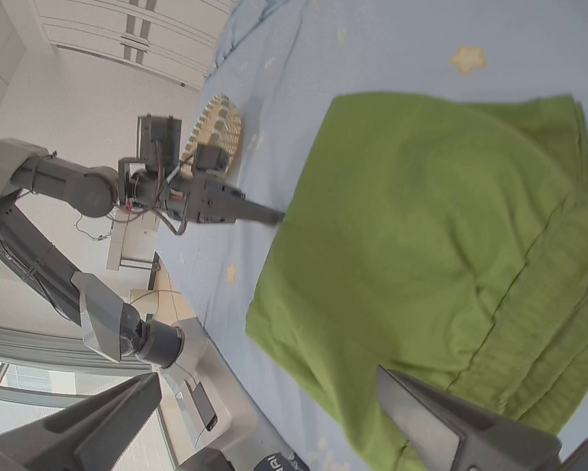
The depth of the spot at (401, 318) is 6.0 in.
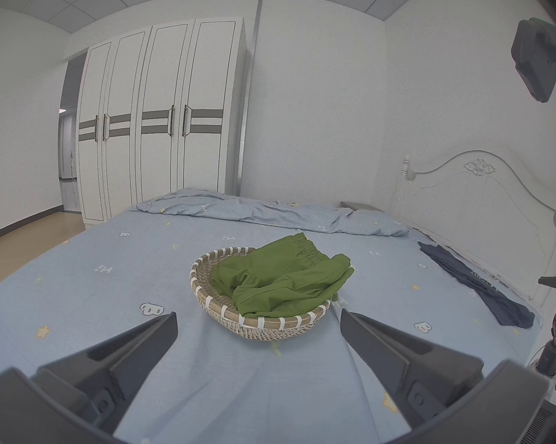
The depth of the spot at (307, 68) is 60.8 in.
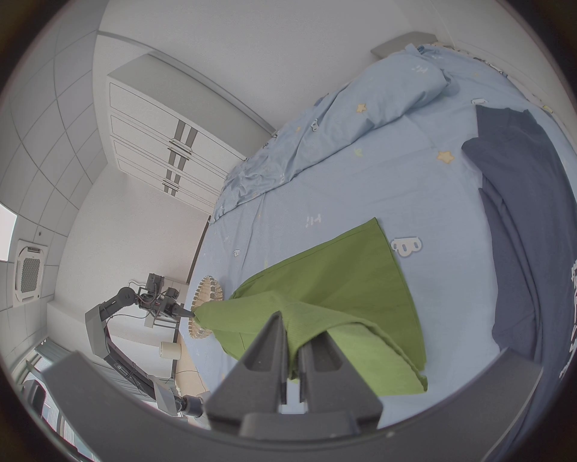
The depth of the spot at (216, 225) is 44.9 in.
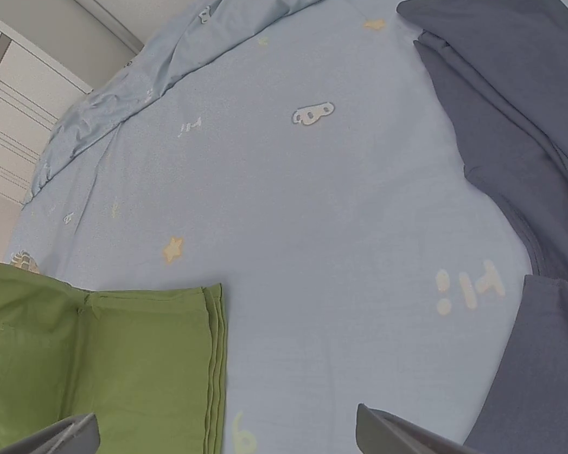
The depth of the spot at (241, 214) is 12.2 in.
